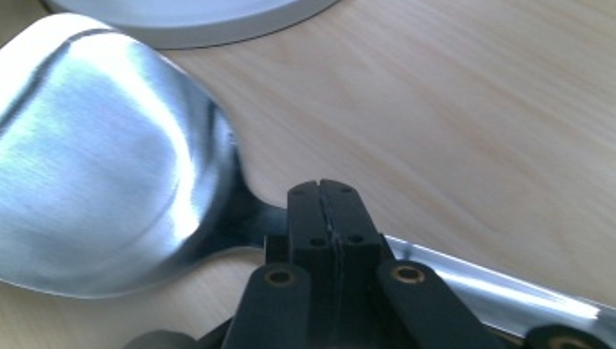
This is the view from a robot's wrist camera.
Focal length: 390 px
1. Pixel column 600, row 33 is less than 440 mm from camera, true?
Yep.
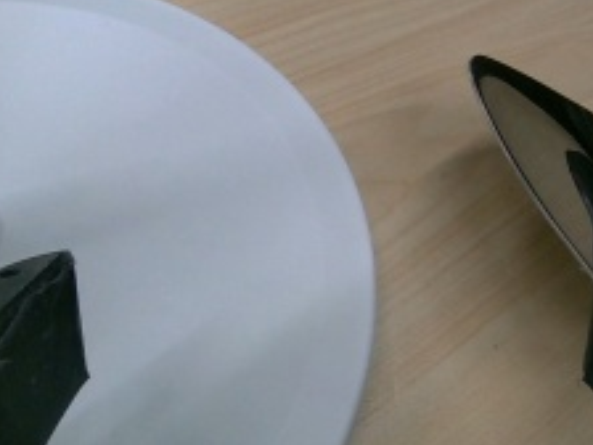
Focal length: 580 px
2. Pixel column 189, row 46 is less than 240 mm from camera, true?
Yep.
